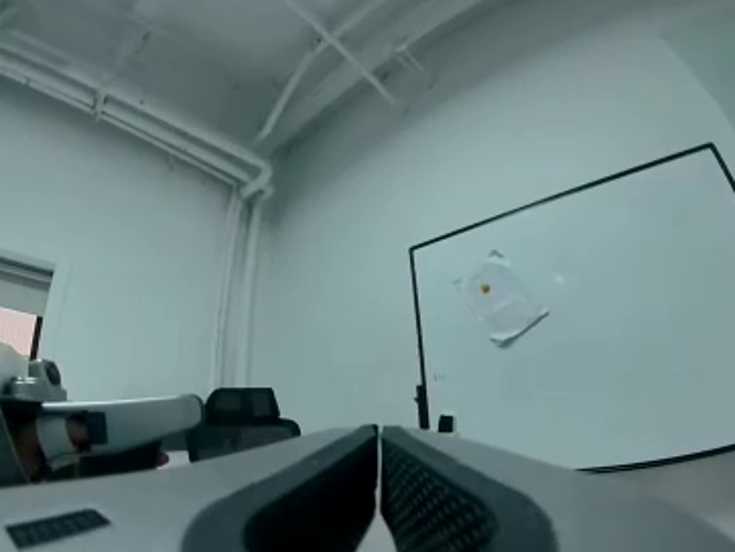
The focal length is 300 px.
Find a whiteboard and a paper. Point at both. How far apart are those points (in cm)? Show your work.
Whiteboard: at (656, 356), depth: about 69.5 cm
Paper: at (494, 293), depth: about 105.6 cm
Difference in the image plane: about 42.5 cm
Depth difference = 105.6 - 69.5 = 36.1 cm
Distance = sqrt(difference in the image plane^2 + depth difference^2) = sqrt(42.5^2 + 36.1^2) = 55.8 cm
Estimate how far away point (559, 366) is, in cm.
86.3
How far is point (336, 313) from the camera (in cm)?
199.5
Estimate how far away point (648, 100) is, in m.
1.096
